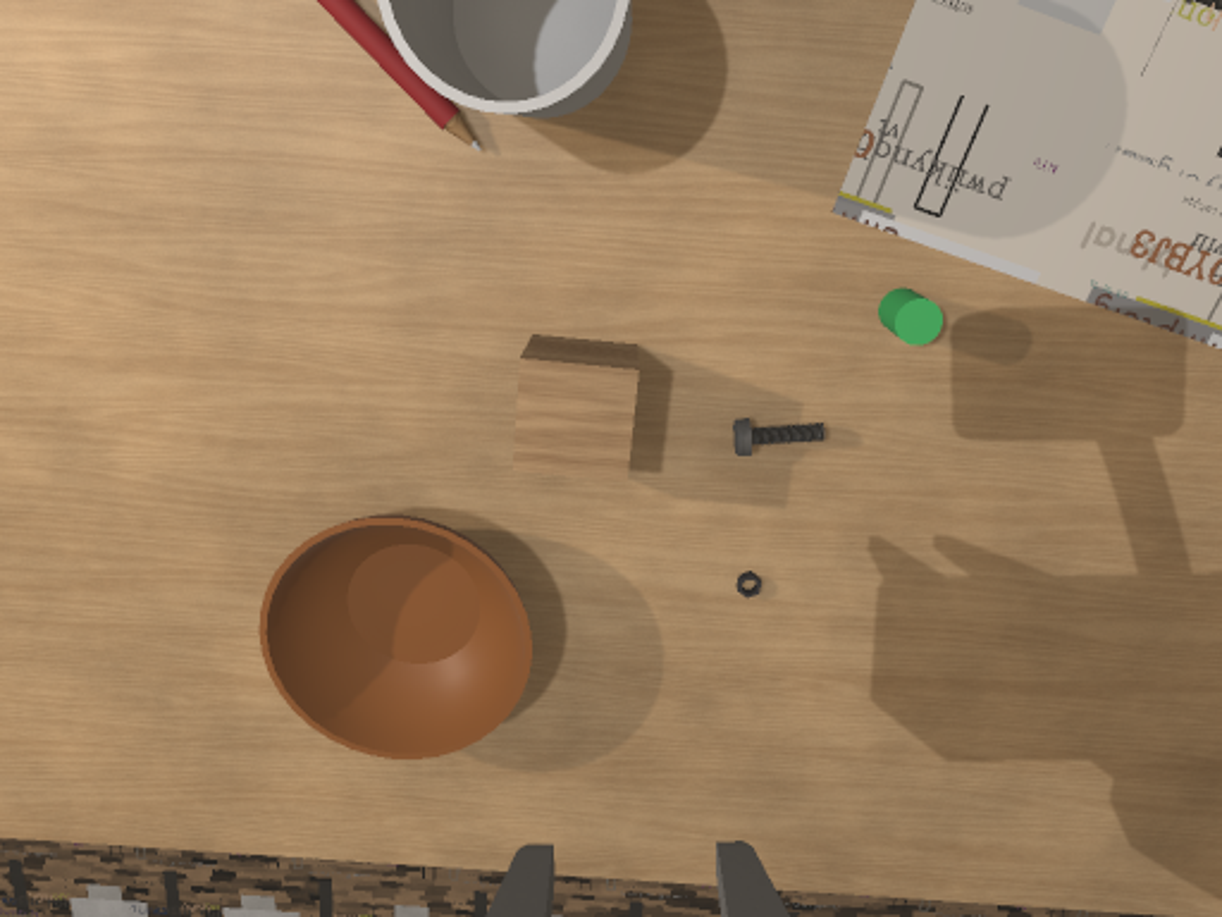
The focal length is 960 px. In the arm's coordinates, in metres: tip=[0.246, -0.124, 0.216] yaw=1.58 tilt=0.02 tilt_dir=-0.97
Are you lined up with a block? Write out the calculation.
Block: pixel (576, 407)
Spot straight below the gripper: (635, 339)
Error right in the picture ≈ -0.022 m
Error up in the picture ≈ -0.016 m
Picture right, in the arm's axes = (cos(yaw), sin(yaw)) = (cos(1.58), sin(1.58)) = (-0.009, 1.000)
Picture up, in the arm's axes = (-sin(yaw), cos(yaw)) = (-1.000, -0.009)
Move = error right × picture right + error up × picture up = -0.022 × (-0.009, 1.000) + (-0.016) × (-1.000, -0.009) = (0.016, -0.022) m
Goal = tip + move = (0.246, -0.124) + (0.016, -0.022) = (0.262, -0.146) m
Distance to move = √(0.016² + (-0.022)²) = 0.027 m
Lined up (within 0.02 m)? 0.027 ≥ 0.02, so no
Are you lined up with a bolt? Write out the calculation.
Bolt: pixel (772, 435)
Spot straight below the gripper: (635, 339)
Error right in the picture ≈ 0.054 m
Error up in the picture ≈ -0.037 m
Picture right, in the arm's axes = (cos(yaw), sin(yaw)) = (cos(1.58), sin(1.58)) = (-0.009, 1.000)
Picture up, in the arm's axes = (-sin(yaw), cos(yaw)) = (-1.000, -0.009)
Move = error right × picture right + error up × picture up = 0.054 × (-0.009, 1.000) + (-0.037) × (-1.000, -0.009) = (0.037, 0.054) m
Goal = tip + move = (0.246, -0.124) + (0.037, 0.054) = (0.283, -0.070) m
Distance to move = √(0.037² + 0.054²) = 0.065 m
Lined up (within 0.02 m)? 0.065 ≥ 0.02, so no
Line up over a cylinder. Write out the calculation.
Cylinder: pixel (910, 316)
Spot straight below the gripper: (635, 339)
Error right in the picture ≈ 0.101 m
Error up in the picture ≈ 0.012 m
Picture right, in the arm's axes = (cos(yaw), sin(yaw)) = (cos(1.58), sin(1.58)) = (-0.009, 1.000)
Picture up, in the arm's axes = (-sin(yaw), cos(yaw)) = (-1.000, -0.009)
Move = error right × picture right + error up × picture up = 0.101 × (-0.009, 1.000) + 0.012 × (-1.000, -0.009) = (-0.013, 0.101) m
Goal = tip + move = (0.246, -0.124) + (-0.013, 0.101) = (0.233, -0.023) m
Distance to move = √((-0.013)² + 0.101²) = 0.102 m
Lined up before moving (within 0.02 m)? 0.102 ≥ 0.02, so no
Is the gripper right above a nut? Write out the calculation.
Nut: pixel (750, 591)
Spot straight below the gripper: (635, 339)
Error right in the picture ≈ 0.048 m
Error up in the picture ≈ -0.111 m
Picture right, in the arm's axes = (cos(yaw), sin(yaw)) = (cos(1.58), sin(1.58)) = (-0.009, 1.000)
Picture up, in the arm's axes = (-sin(yaw), cos(yaw)) = (-1.000, -0.009)
Move = error right × picture right + error up × picture up = 0.048 × (-0.009, 1.000) + (-0.111) × (-1.000, -0.009) = (0.111, 0.049) m
Goal = tip + move = (0.246, -0.124) + (0.111, 0.049) = (0.357, -0.075) m
Distance to move = √(0.111² + 0.049²) = 0.121 m
Lined up (within 0.02 m)? 0.121 ≥ 0.02, so no
